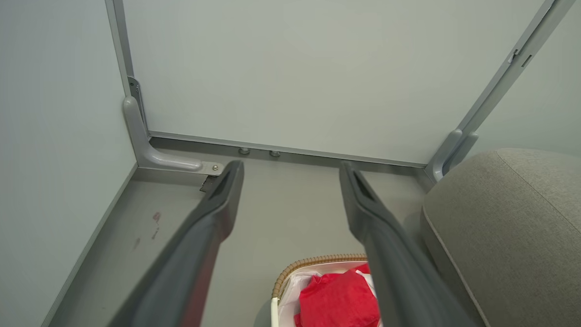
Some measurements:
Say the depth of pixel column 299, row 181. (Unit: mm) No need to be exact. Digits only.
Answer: 767
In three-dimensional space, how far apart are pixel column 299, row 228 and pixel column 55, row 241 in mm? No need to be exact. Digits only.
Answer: 484
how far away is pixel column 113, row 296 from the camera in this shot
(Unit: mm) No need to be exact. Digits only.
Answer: 431
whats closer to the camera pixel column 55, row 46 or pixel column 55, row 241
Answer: pixel column 55, row 46
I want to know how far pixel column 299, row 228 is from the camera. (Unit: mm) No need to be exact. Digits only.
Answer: 633
